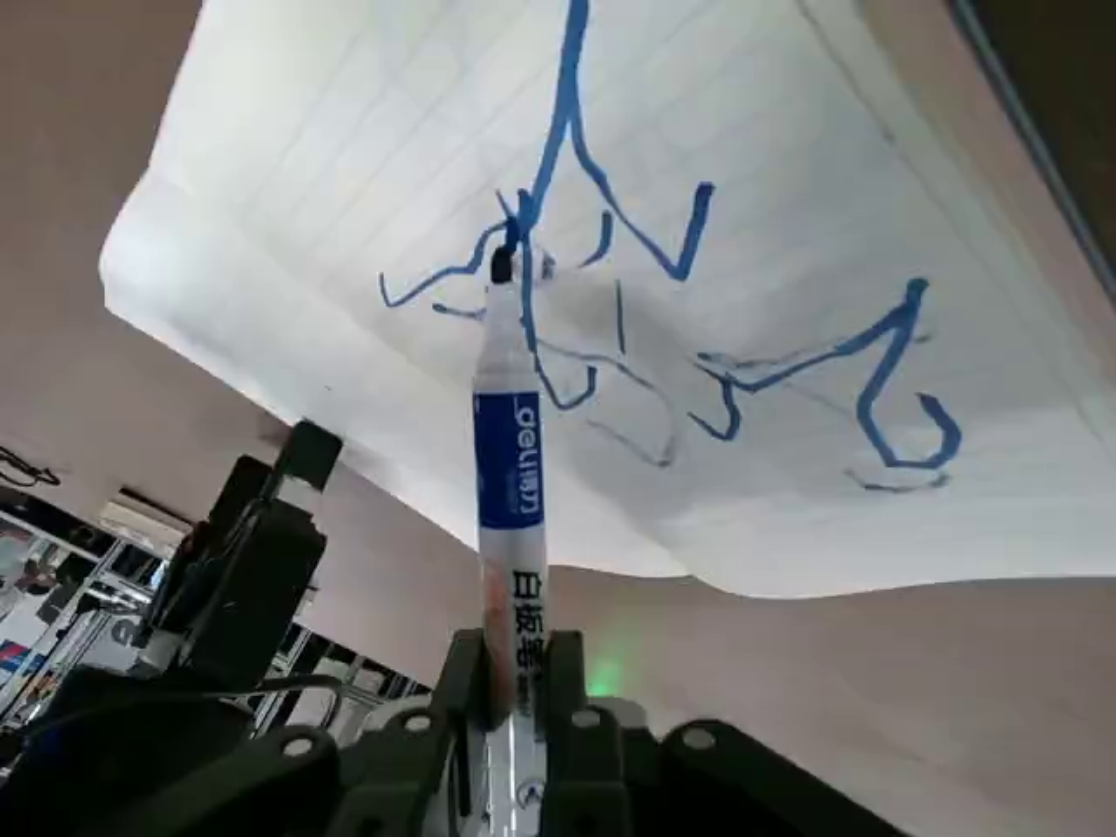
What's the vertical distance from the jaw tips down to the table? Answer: I'd estimate 7.3 centimeters.
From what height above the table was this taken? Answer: The camera is at 9.8 centimeters.
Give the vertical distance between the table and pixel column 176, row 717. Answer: Its height is 12.4 centimeters.
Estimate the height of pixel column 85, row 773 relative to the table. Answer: Its height is 14.9 centimeters.
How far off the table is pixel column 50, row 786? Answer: Its height is 15.6 centimeters.
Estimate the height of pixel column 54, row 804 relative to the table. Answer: It's 16.0 centimeters up.
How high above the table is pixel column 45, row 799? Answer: Its height is 15.9 centimeters.
